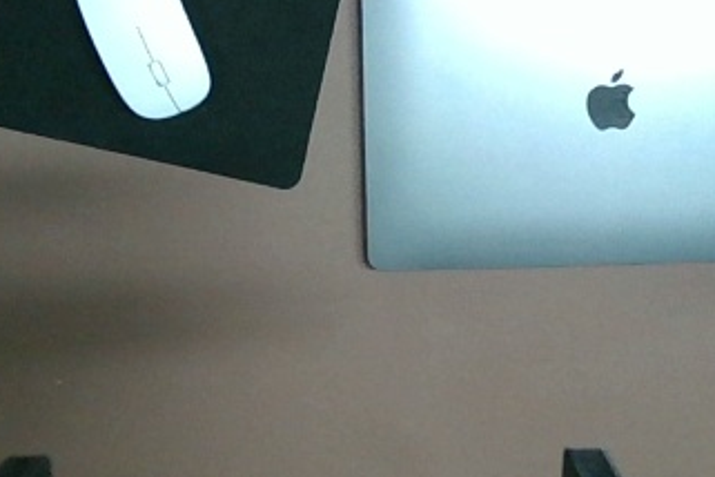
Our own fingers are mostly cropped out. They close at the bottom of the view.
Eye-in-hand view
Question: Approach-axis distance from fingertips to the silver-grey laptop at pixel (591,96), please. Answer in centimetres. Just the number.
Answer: 38.0

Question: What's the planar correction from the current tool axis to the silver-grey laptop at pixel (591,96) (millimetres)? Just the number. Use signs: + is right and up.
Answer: [+149, +59]

